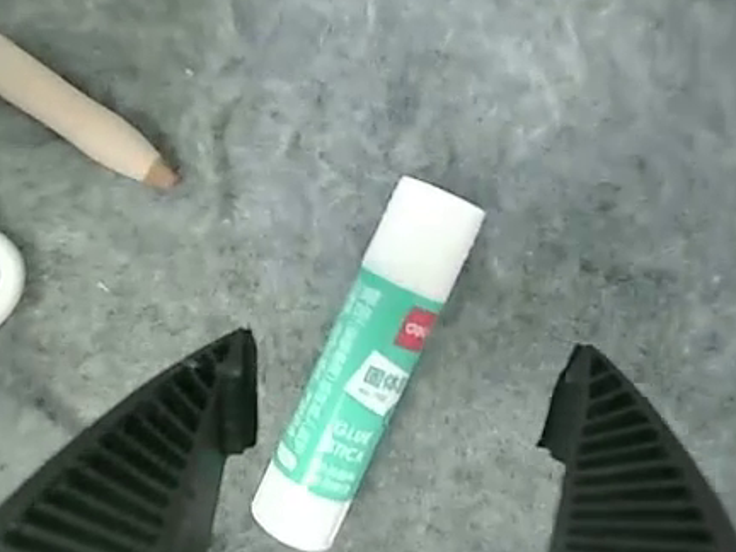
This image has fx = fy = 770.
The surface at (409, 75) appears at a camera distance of 181 mm.
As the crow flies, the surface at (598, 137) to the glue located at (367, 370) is 79 mm.
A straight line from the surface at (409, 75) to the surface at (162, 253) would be 72 mm long.
